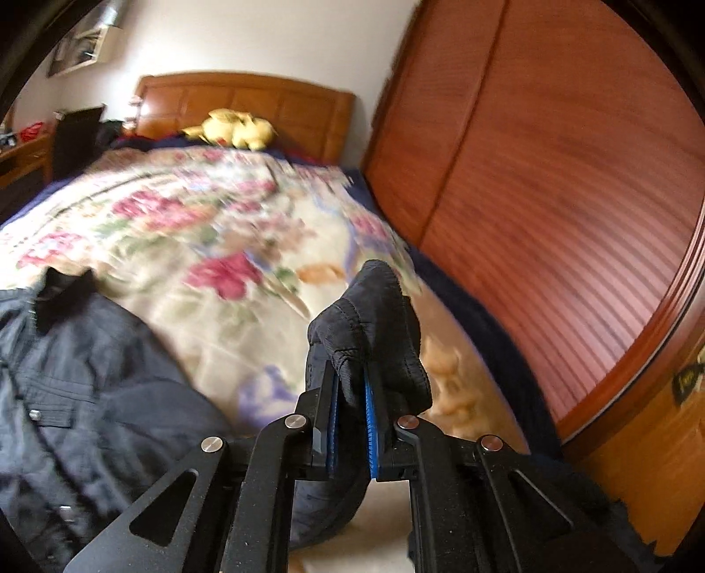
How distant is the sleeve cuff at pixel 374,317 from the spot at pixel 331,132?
About 158.8 cm.
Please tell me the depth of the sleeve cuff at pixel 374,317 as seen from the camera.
Maybe 12.6 cm.
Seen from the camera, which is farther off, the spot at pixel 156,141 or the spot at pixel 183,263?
That would be the spot at pixel 156,141.
